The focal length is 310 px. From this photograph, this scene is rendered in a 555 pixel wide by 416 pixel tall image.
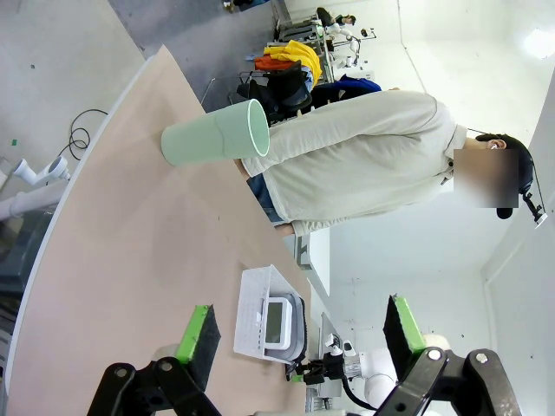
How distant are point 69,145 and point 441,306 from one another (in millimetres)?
3842

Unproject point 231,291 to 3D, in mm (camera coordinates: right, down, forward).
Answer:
(-99, 171, 663)

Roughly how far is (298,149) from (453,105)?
3799 mm

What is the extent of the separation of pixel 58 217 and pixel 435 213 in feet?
9.789

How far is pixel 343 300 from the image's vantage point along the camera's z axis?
3760 mm

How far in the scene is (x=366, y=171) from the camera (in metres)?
0.864

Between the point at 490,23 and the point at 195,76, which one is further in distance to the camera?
the point at 490,23

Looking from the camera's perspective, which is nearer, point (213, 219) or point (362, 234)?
point (213, 219)

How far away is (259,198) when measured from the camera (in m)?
0.980

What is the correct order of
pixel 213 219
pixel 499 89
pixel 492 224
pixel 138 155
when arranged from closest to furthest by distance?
pixel 138 155 → pixel 213 219 → pixel 492 224 → pixel 499 89

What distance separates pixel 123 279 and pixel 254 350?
1.210 feet

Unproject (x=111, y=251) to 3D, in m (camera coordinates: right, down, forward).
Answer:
(-0.212, 0.050, 0.362)

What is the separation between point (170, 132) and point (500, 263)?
351.4 centimetres

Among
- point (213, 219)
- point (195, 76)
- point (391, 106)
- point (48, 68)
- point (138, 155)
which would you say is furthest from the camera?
point (195, 76)

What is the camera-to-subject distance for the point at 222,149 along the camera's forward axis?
17.59 inches

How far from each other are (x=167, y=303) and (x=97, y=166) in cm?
23.3

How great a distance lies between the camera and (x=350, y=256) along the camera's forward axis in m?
3.526

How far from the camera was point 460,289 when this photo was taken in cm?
329.0

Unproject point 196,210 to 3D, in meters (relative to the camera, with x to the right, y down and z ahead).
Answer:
(-0.149, -0.005, 0.564)

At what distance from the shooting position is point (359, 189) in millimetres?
902

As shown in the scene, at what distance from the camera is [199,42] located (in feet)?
7.032

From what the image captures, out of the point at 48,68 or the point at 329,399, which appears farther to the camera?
the point at 329,399

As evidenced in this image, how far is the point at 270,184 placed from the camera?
93.3 centimetres
